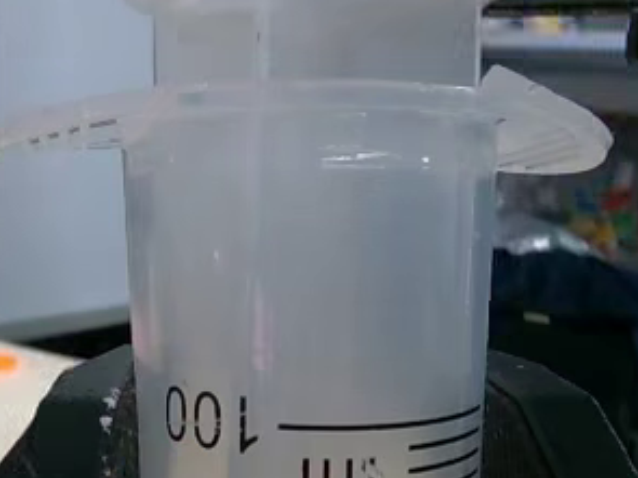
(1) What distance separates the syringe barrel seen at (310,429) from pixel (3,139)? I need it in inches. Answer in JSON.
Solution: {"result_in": 1.7}
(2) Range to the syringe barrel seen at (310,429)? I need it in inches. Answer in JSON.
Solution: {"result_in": 2.9}
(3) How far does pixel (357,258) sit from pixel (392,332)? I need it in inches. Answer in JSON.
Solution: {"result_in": 0.3}
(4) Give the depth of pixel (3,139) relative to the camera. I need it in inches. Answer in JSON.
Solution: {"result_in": 3.3}
